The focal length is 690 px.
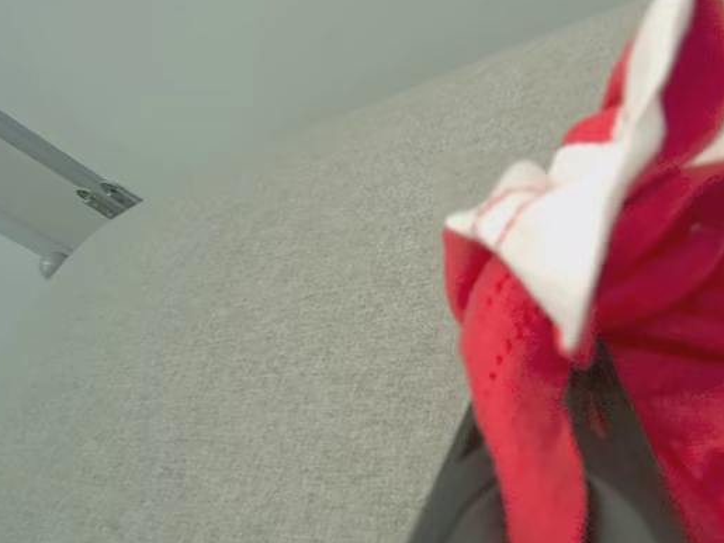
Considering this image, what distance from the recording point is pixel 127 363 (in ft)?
1.222

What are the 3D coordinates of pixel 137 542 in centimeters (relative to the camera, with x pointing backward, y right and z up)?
(-28.1, -8.3, -10.2)

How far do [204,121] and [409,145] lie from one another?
0.660m

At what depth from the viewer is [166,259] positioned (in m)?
0.421

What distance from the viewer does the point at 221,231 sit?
39.7cm

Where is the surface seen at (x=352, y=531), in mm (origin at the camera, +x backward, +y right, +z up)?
(-210, -3, -77)

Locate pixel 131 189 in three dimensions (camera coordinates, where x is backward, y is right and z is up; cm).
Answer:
(-111.7, -32.8, 11.8)

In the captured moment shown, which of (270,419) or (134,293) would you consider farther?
(134,293)

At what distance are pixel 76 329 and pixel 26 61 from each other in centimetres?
59.6

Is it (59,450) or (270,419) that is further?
(59,450)

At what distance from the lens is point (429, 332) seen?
234mm

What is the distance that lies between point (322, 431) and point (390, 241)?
0.265 feet

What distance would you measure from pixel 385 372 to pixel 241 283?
0.126 m

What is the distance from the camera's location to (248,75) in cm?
84.0

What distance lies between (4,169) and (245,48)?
1.496 ft

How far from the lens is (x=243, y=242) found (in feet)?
1.212

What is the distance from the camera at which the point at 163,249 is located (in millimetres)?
434

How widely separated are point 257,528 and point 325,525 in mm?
31

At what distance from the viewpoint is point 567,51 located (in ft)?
0.975

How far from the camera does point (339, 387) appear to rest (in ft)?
0.822
